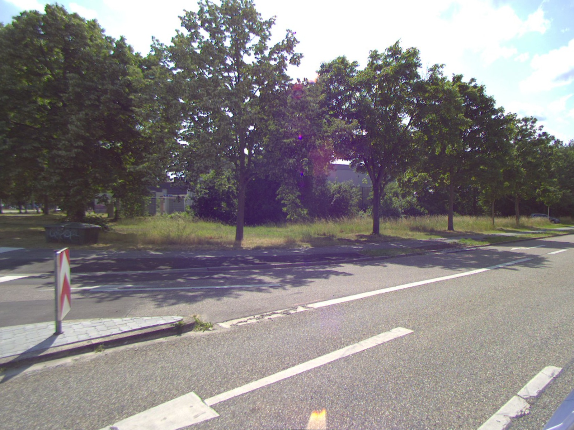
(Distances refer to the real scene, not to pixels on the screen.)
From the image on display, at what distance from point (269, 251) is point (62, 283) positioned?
703 cm

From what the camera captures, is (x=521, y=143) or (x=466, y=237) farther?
(x=521, y=143)

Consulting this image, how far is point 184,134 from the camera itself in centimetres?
1699

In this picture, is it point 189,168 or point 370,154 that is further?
point 370,154

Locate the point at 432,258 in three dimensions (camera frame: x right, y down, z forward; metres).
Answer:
(5.42, 1.58, 13.11)

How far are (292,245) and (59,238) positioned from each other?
904cm

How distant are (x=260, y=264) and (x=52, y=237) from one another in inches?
342

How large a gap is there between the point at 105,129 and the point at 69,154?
3719 millimetres

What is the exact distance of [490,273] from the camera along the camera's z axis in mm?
9657

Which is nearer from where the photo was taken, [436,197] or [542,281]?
[542,281]

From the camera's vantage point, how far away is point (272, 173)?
15.4 m

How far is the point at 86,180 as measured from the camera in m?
16.4

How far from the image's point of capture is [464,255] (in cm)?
1411

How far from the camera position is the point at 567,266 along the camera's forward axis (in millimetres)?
10872

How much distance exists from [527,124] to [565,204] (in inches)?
1141

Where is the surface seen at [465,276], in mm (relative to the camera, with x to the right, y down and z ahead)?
(4674, 1543, 9172)

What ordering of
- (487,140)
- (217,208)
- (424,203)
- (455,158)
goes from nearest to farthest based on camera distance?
(455,158)
(487,140)
(217,208)
(424,203)

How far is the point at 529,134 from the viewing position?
41.3 meters

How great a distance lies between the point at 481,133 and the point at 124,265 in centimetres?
2638

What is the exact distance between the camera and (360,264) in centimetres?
1136

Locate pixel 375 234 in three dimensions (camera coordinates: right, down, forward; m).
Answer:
(5.60, 1.18, 22.37)

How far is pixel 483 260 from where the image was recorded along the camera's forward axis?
1254 centimetres

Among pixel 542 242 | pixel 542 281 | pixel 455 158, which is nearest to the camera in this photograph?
pixel 542 281
